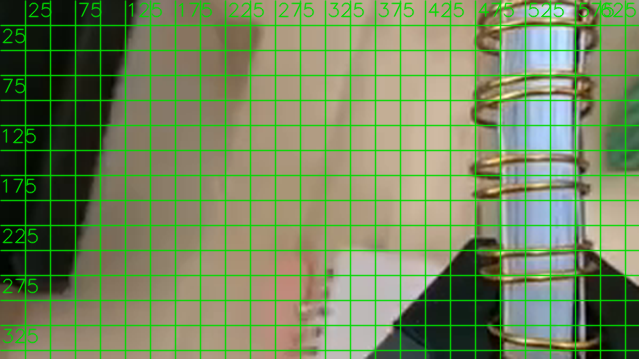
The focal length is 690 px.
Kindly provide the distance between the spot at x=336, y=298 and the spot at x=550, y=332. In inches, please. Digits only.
10.4
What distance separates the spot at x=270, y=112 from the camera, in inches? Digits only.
13.6
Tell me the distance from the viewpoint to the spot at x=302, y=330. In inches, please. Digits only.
13.0
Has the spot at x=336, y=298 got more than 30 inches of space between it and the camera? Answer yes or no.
no
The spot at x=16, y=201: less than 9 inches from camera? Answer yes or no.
no
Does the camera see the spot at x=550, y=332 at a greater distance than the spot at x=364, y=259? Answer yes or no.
no
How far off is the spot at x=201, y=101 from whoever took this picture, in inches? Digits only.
13.7
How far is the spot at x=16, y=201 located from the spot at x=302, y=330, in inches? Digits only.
5.3
